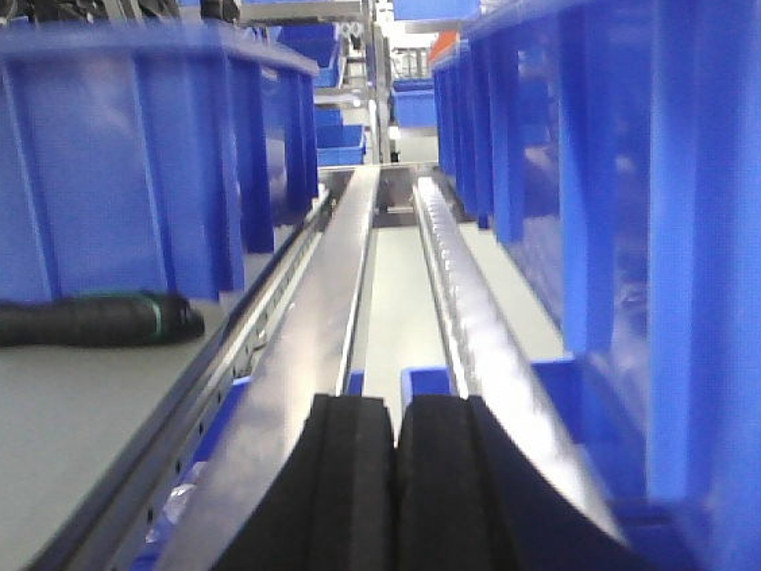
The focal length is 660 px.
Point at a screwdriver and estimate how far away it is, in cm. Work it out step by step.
Location: (122, 319)
Edge pixels: (87, 296), (87, 346)
Apparent span = 346 - 296 = 50 px
Real span ≈ 2.6 cm
Depth = focal length * real span / apparent span = 660 * 2.6 / 50 = 34.3 cm
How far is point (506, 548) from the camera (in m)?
0.069
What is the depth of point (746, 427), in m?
0.174
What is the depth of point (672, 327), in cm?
19.4
